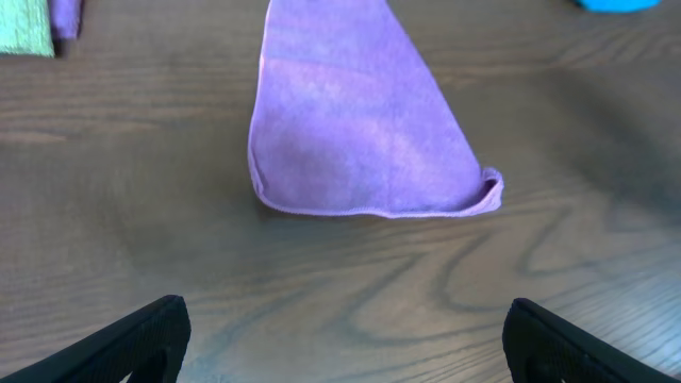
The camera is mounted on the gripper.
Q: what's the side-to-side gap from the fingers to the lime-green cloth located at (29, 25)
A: Left 265 mm.
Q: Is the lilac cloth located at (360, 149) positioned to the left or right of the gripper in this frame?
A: Right.
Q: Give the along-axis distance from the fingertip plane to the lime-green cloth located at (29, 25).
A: 251 mm.
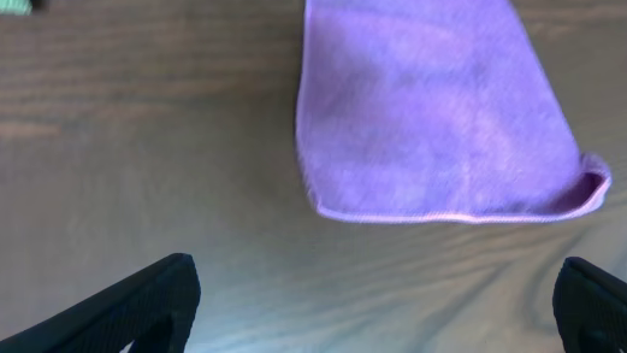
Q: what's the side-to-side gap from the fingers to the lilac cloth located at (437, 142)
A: Right 52 mm.
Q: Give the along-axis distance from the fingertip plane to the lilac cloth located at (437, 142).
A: 208 mm.
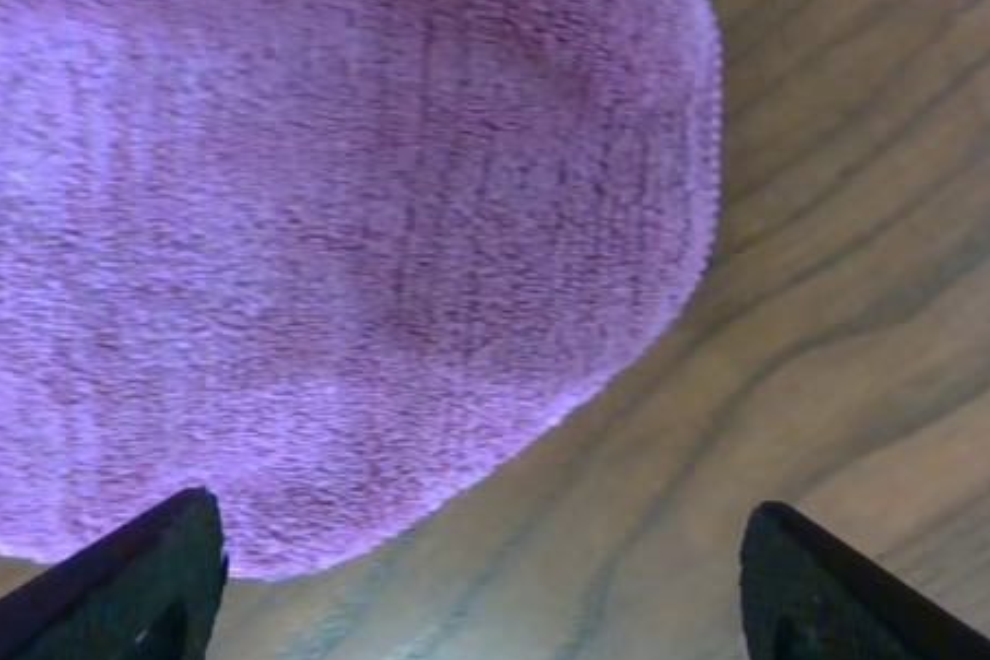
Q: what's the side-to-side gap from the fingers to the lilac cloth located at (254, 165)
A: Left 42 mm.
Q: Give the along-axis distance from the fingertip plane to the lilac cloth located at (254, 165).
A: 58 mm.
